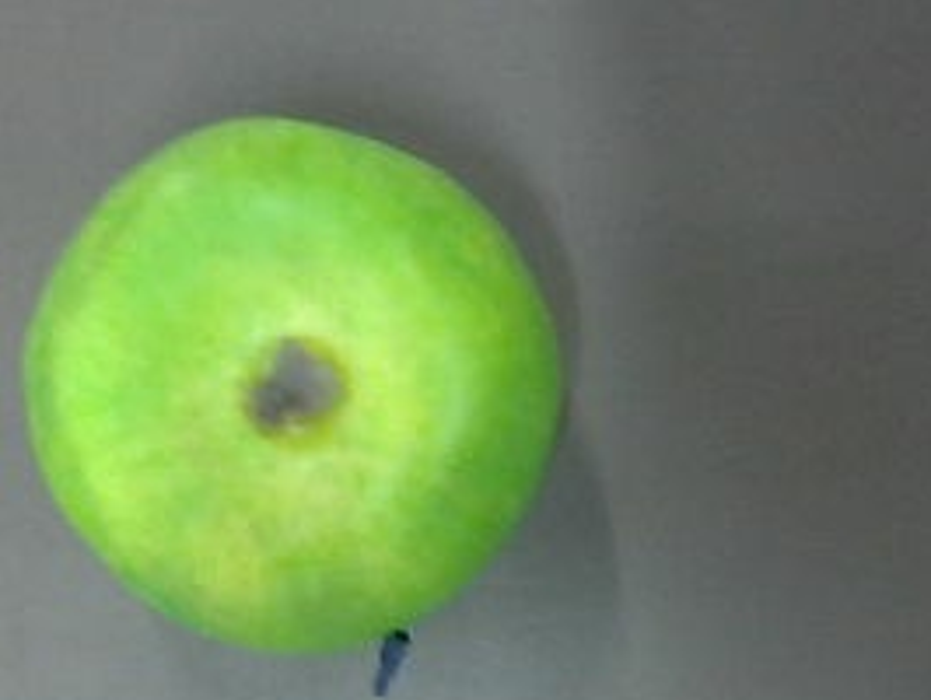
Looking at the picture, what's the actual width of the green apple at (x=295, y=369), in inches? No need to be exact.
Looks like 3 in.
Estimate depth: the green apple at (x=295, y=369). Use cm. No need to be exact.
Estimated at 22 cm.
